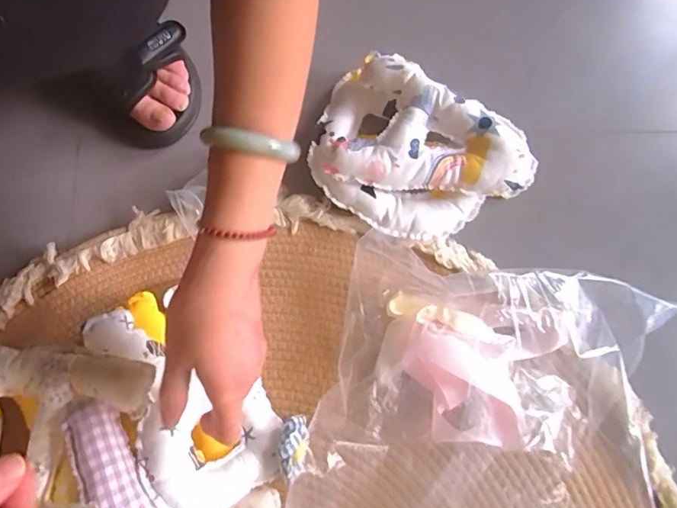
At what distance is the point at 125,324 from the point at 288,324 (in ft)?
0.517

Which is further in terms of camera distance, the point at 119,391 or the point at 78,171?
the point at 78,171

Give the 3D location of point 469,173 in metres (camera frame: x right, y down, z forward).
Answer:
(0.123, -0.081, 0.521)

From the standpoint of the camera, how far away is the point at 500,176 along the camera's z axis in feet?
1.707

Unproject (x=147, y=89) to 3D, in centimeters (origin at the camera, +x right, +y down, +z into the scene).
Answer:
(-20.1, -17.2, 51.2)

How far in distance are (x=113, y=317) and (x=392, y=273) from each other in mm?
272

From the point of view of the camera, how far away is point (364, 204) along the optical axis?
0.529m

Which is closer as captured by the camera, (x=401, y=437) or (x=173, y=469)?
(x=173, y=469)

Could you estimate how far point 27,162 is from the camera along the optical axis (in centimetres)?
52.7

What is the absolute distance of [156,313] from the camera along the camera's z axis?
48.7cm

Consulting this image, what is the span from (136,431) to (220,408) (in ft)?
0.386

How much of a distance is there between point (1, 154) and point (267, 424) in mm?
398

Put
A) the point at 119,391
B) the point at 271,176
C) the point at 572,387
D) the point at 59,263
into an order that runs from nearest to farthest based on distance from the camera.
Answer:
the point at 271,176, the point at 119,391, the point at 59,263, the point at 572,387

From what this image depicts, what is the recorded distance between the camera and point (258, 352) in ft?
1.273

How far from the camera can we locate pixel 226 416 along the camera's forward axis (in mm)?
375

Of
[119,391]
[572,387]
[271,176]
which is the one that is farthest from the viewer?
[572,387]

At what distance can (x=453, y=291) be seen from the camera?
19.07 inches

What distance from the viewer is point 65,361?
444 mm

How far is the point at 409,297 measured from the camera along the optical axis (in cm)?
53.6

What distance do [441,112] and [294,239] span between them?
0.195 metres

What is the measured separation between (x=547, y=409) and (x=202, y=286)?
0.362 m

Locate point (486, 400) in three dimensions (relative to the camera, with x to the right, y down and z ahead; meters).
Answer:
(0.123, 0.122, 0.494)
